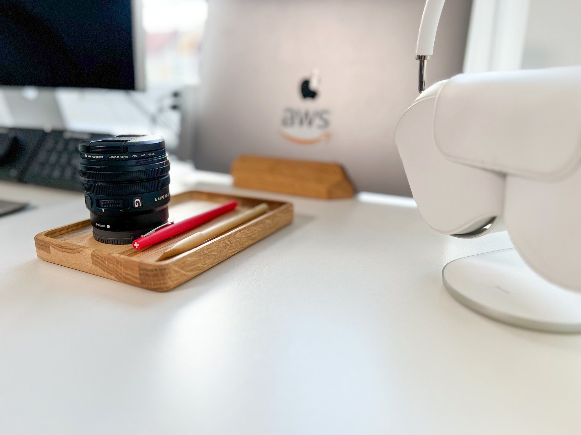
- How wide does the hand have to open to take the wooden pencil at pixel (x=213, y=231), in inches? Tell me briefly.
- The wooden pencil at pixel (x=213, y=231) measures 0.3 in across.
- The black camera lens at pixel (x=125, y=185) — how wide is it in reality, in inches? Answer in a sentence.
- The true width of the black camera lens at pixel (x=125, y=185) is 2.5 in.
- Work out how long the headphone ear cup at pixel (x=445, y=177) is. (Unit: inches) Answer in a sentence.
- From one end to the other, the headphone ear cup at pixel (x=445, y=177) is roughly 3.8 in.
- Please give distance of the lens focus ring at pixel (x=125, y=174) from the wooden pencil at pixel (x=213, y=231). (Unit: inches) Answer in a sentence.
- The straight-line distance between the lens focus ring at pixel (x=125, y=174) and the wooden pencil at pixel (x=213, y=231) is 3.1 in.
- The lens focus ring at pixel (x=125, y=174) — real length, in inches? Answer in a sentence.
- Physically, the lens focus ring at pixel (x=125, y=174) is about 2.6 in in length.
